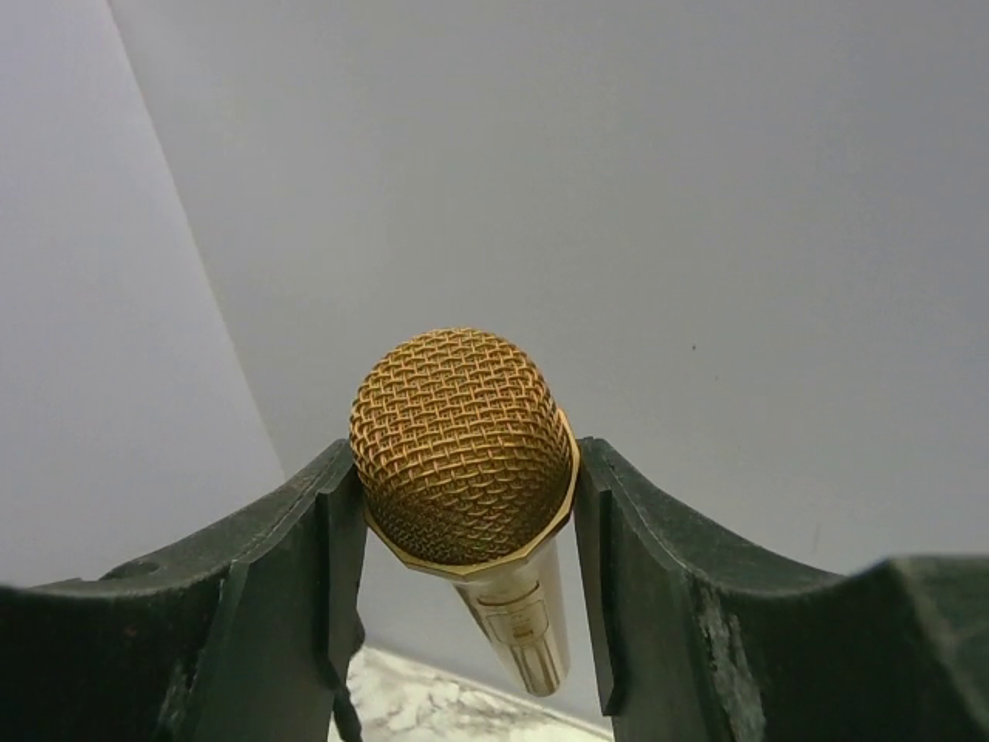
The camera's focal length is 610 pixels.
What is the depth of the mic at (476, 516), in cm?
11.3
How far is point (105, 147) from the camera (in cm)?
63.2
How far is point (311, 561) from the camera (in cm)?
9.6
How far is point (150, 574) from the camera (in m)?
0.07
